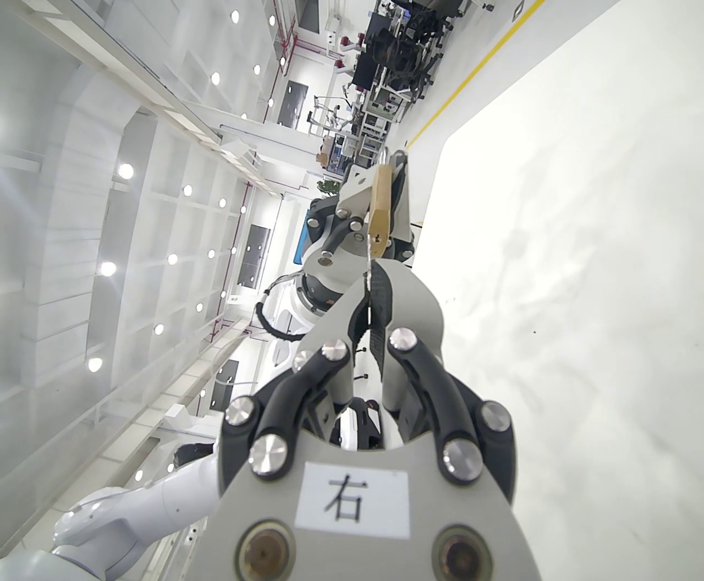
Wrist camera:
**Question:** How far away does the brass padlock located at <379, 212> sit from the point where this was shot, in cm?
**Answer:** 13.9 cm.

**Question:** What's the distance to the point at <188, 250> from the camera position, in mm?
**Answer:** 5200 mm.

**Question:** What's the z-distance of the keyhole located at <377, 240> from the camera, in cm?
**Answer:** 15.3 cm.

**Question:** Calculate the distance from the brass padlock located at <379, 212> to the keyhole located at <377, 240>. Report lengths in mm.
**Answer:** 19 mm.

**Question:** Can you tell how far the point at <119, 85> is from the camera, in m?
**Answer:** 3.074 m.

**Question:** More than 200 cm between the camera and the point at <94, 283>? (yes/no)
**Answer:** Yes.

